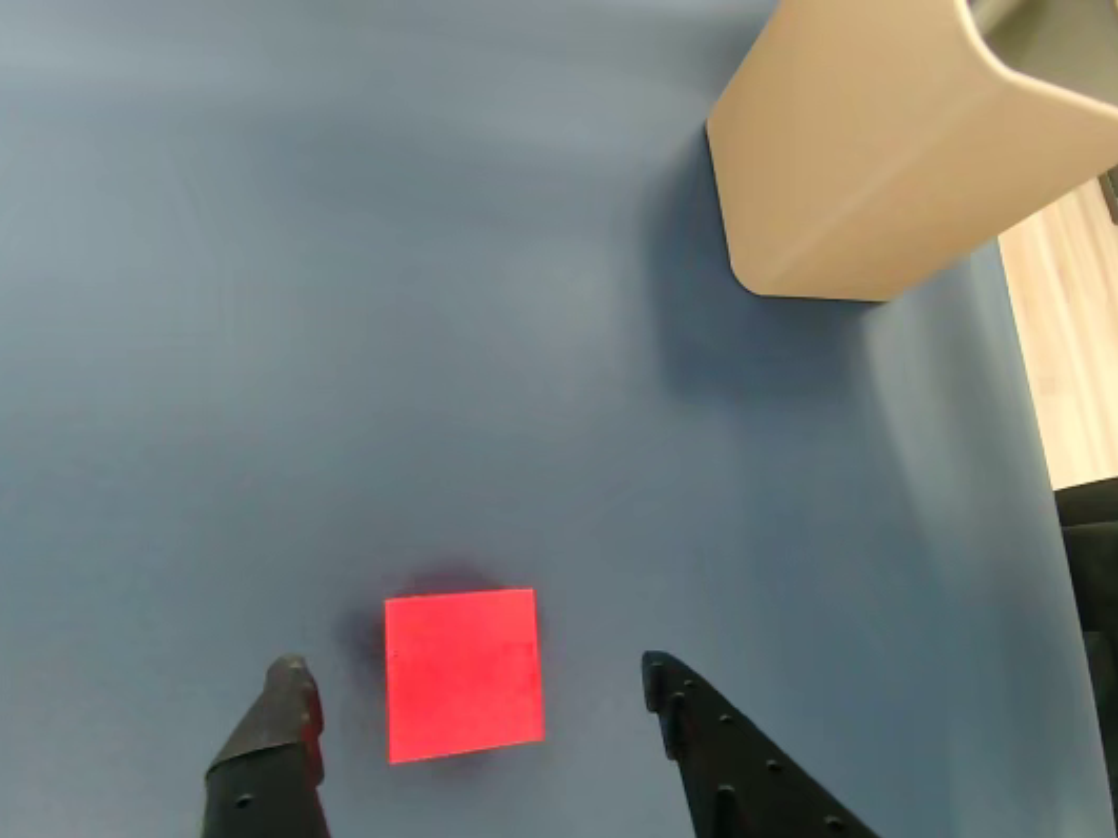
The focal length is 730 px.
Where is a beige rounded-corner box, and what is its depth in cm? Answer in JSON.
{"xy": [887, 135], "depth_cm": 19.2}
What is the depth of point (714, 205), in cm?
25.9
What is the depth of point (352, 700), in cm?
18.7
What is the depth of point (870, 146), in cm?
19.8
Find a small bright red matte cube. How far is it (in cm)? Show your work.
Location: (474, 700)
Edge pixels: (456, 595), (468, 751)
Span in the image = sqrt((468 - 456)^2 + (751 - 595)^2) = 156 px
Real span ≈ 3.6 cm
Distance from the camera = focal length * real span / span in the image = 730 * 3.6 / 156 = 16.8 cm
